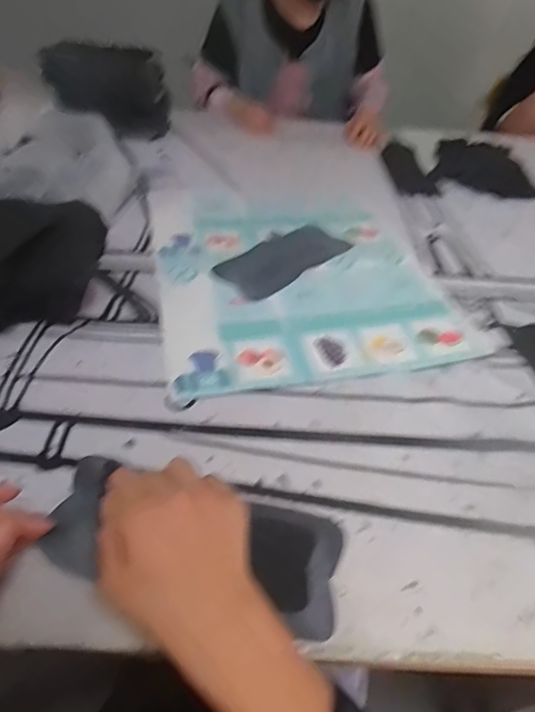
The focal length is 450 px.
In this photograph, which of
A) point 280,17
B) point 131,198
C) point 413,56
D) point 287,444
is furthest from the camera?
point 413,56

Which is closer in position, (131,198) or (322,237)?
(322,237)

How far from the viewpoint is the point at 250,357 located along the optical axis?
533mm

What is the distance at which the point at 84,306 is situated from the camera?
0.596 metres

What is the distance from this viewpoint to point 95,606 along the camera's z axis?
0.335 m

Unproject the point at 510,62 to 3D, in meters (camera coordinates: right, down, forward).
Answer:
(0.736, -0.888, 1.371)

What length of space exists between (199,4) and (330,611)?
4.876 feet

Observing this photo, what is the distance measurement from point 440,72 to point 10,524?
1549mm

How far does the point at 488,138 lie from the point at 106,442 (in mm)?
1054

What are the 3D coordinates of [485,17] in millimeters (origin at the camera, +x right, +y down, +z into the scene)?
(599, -930, 1243)

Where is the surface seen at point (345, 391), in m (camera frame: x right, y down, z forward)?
(0.087, 0.040, 0.505)

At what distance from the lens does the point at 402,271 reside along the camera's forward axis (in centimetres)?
67.4

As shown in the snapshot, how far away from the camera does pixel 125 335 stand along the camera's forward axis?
558 millimetres

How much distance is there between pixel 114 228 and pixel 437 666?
2.480 feet

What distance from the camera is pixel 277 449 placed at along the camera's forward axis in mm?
445

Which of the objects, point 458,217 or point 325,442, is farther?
point 458,217

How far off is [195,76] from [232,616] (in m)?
1.493

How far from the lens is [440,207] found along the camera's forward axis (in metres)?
0.856

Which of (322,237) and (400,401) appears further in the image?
(322,237)

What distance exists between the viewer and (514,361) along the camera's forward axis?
54.2 cm

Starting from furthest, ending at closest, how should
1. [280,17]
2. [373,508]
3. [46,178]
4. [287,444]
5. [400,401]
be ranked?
[280,17] > [46,178] > [400,401] > [287,444] > [373,508]

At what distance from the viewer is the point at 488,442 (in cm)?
46.3

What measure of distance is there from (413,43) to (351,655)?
143.6 cm
